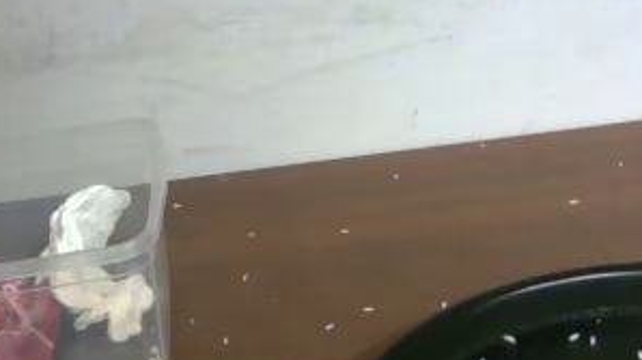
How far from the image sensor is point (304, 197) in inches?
22.31

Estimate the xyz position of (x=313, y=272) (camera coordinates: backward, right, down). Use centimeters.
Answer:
(-46.2, -0.6, 6.1)

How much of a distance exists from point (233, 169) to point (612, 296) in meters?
0.337

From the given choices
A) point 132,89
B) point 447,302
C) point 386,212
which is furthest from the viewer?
point 132,89

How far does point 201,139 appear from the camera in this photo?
24.22 inches

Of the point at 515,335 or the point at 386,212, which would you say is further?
the point at 386,212

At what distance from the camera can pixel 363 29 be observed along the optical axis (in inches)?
23.50

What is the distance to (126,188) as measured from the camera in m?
0.467

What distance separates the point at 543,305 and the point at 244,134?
0.310 metres

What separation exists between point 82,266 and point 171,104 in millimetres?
321

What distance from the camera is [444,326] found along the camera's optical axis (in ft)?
1.260

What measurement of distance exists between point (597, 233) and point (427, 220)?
4.27 inches

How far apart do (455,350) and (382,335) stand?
0.142 feet

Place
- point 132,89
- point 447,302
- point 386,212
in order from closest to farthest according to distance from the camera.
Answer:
point 447,302 < point 386,212 < point 132,89

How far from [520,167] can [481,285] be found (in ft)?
0.588

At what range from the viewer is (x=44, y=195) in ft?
1.476

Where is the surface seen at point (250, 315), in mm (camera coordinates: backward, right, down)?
(-421, -43, 83)

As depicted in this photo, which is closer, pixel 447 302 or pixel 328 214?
pixel 447 302

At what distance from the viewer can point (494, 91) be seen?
63.4 cm

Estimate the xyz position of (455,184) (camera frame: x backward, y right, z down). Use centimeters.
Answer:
(-56.9, 10.2, 0.5)

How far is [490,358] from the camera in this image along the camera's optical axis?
366 millimetres

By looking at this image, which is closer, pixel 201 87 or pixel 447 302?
pixel 447 302

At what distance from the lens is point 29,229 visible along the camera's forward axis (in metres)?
0.457
